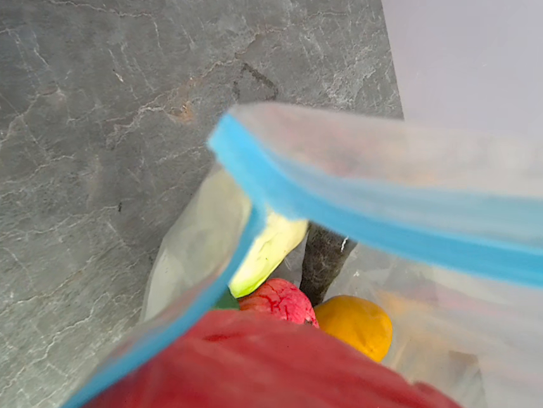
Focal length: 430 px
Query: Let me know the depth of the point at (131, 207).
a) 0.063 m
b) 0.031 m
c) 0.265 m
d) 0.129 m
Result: c) 0.265 m
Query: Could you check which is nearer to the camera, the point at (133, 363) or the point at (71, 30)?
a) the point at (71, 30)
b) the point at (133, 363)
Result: b) the point at (133, 363)
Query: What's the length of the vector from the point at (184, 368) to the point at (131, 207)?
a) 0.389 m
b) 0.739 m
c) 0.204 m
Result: c) 0.204 m
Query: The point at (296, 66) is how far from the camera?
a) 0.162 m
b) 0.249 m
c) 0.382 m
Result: c) 0.382 m
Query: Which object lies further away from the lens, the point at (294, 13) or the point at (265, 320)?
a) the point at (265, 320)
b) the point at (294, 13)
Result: b) the point at (294, 13)
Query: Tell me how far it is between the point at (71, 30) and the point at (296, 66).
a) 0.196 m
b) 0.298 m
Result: a) 0.196 m
